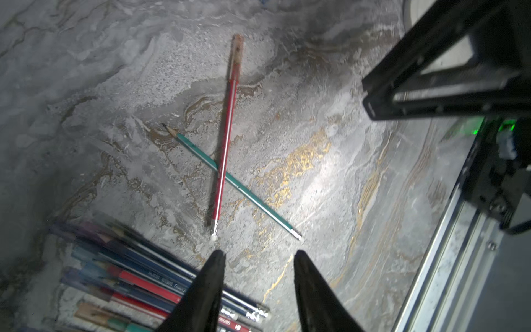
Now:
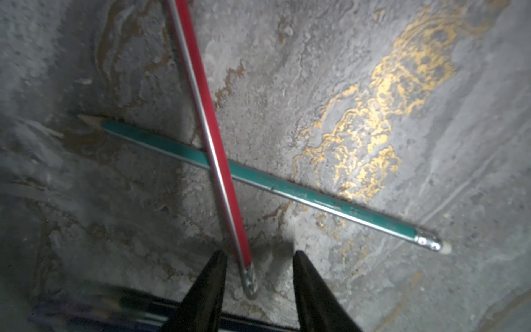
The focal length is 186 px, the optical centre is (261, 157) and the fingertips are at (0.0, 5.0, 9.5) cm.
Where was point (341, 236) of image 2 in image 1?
[261, 224]
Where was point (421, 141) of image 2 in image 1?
[299, 189]
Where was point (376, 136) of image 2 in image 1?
[284, 181]
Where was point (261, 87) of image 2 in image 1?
[247, 146]
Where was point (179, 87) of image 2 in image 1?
[215, 133]
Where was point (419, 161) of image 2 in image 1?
[298, 196]
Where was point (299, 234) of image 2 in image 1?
[242, 217]
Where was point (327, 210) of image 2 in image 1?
[260, 206]
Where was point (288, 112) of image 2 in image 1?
[254, 159]
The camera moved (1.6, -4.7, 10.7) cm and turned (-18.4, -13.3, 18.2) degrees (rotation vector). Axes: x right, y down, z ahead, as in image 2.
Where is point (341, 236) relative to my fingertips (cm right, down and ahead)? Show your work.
Same point in image 1: (261, 224)
Lens distortion: small
With the camera's turn undone = (261, 224) rotated by (18.4, 13.3, -18.2) degrees = (315, 153)
Parallax in y = 153 - 236 = -83 px
Pixels from centre = 153 - 157 = -4 px
Depth = (focal length × move down - pixels from centre × move ahead) / parallax = (186 × (-4.7) - (-4) × 10.7) / (-83) = (-874.2 - (-42.8)) / (-83) = -831.4 / (-83) = 10.0 cm
Right of the camera ≈ 4.3 cm
Down from the camera ≈ 4.0 cm
Offset = (right, down, depth) - fingertips = (4.3, 4.0, 10.0) - (0.0, 5.0, 9.5) = (4.3, -1.0, 0.5) cm
Would the fingertips close on that exact spot? maybe
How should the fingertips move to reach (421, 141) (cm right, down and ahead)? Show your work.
Same point in image 1: (299, 189)
Lens distortion: small
With the camera's turn undone = (299, 189) rotated by (18.4, 13.3, -18.2) degrees = (346, 107)
Parallax in x = 346 - 421 = -75 px
Pixels from centre = 346 - 261 = 85 px
Depth = (focal length × move right - pixels from centre × move ahead) / parallax = (186 × 1.6 - 85 × 10.7) / (-75) = (297.6 - 909.5) / (-75) = -611.9 / (-75) = 8.2 cm
Right of the camera = (x - centre x) × depth / focal length = (421 - 261) × 8.2 / 186 = 7.1 cm
Down from the camera = (y - centre y) × depth / focal length = (141 - 157) × 8.2 / 186 = -0.7 cm
Offset = (right, down, depth) - fingertips = (7.1, -0.7, 8.2) - (0.0, 5.0, 9.5) = (7.1, -5.7, -1.3) cm
Would the fingertips close on that exact spot? no
